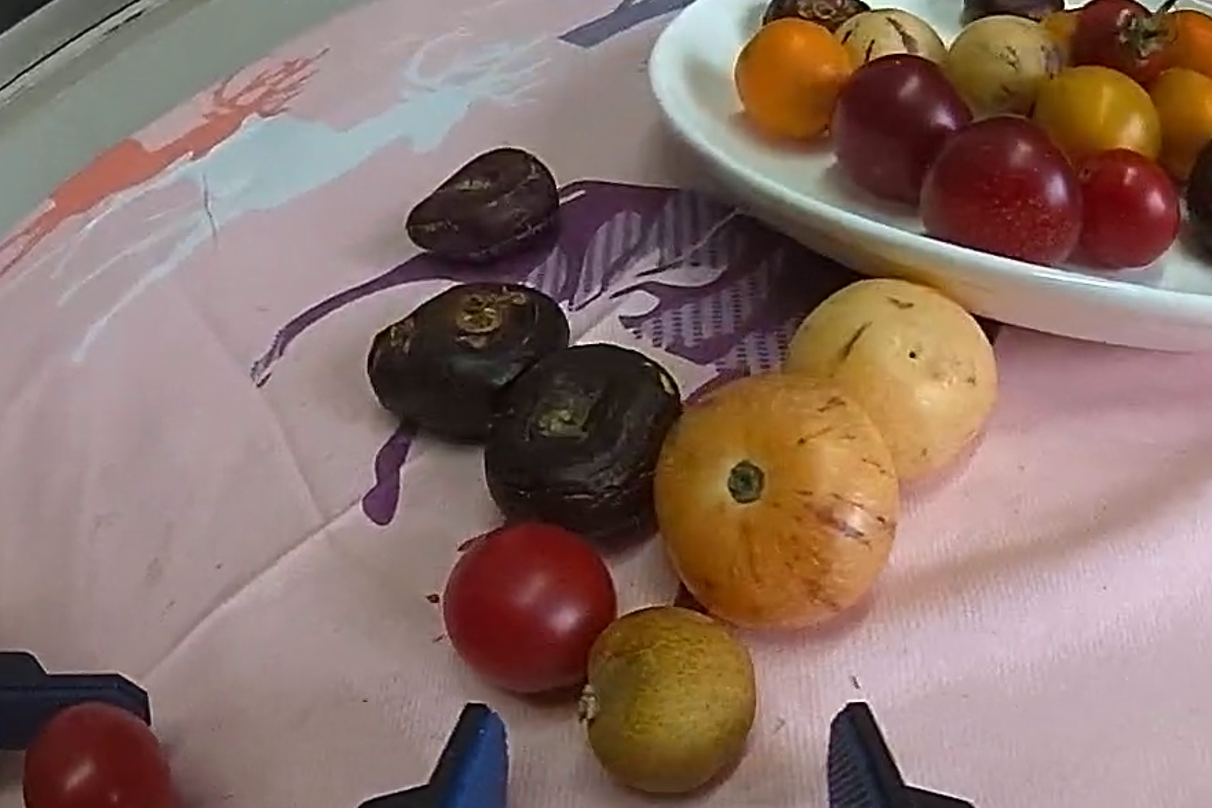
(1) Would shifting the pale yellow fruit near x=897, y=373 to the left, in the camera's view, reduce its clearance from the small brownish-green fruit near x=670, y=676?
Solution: yes
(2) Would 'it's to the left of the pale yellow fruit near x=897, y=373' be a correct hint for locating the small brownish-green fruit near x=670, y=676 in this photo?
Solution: yes
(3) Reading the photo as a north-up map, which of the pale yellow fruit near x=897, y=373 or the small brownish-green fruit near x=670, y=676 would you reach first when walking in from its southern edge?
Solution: the small brownish-green fruit
